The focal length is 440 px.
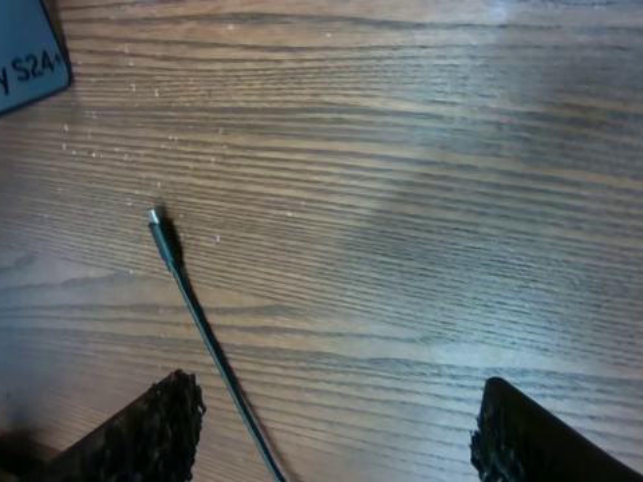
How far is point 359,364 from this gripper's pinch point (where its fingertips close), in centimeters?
11.2

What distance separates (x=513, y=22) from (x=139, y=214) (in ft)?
0.618

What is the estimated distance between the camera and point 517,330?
165 millimetres

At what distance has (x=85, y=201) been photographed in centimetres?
24.1

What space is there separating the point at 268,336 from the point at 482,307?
107 millimetres

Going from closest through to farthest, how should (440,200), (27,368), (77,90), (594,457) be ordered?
(594,457)
(440,200)
(77,90)
(27,368)

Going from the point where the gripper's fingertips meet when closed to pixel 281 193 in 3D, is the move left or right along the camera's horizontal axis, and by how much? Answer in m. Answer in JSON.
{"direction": "left", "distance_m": 0.022}

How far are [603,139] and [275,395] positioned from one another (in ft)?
0.631

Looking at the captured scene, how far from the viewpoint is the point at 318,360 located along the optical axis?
0.213 m

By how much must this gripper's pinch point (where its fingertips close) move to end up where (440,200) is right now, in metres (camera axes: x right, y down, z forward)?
(0.039, -0.050, 0.064)

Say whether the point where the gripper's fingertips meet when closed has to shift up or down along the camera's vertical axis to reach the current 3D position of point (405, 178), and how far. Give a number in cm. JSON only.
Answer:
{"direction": "up", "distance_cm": 5.8}

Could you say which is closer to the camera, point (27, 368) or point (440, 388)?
point (440, 388)

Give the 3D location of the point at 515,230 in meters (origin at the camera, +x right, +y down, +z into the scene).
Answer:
(0.069, -0.004, 0.152)

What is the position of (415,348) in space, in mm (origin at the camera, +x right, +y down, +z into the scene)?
(41, 47, 187)

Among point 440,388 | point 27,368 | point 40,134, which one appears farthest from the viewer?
point 27,368

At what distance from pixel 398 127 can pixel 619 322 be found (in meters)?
0.105

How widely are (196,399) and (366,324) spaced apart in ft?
0.363

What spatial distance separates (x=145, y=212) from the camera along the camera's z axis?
0.225 meters

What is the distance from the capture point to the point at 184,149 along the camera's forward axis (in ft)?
0.656

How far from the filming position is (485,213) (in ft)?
0.505

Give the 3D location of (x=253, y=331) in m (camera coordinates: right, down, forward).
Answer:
(-0.034, 0.046, 0.224)

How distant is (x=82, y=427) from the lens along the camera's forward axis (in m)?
0.340

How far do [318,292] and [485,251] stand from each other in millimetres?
76

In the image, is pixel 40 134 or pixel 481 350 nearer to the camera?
pixel 481 350

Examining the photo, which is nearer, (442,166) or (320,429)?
(442,166)

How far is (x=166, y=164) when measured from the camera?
20.7cm

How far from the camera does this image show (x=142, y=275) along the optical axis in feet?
0.801
